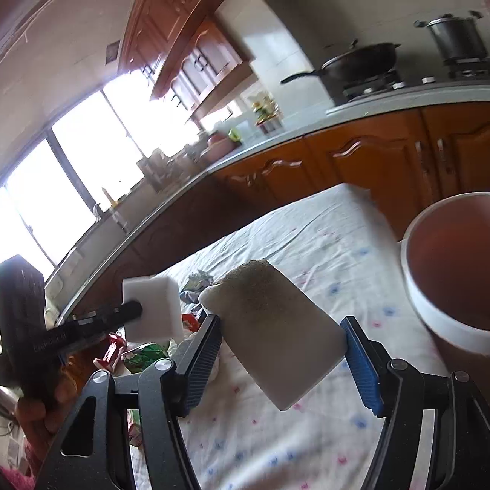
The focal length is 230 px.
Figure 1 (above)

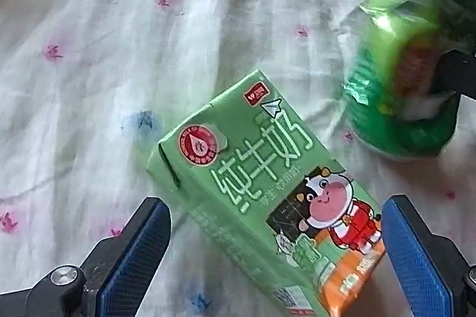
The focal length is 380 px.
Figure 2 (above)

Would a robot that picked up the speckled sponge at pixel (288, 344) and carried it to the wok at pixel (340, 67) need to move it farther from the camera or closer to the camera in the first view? Farther.
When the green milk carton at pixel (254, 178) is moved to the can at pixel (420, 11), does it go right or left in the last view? Right.
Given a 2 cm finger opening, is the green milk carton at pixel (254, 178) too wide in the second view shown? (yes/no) Yes.
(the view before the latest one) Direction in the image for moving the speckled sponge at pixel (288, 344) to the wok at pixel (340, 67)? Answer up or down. Up.
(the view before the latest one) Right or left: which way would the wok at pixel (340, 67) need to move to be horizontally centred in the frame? Left.
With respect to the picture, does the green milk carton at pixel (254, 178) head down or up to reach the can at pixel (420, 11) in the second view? Up.
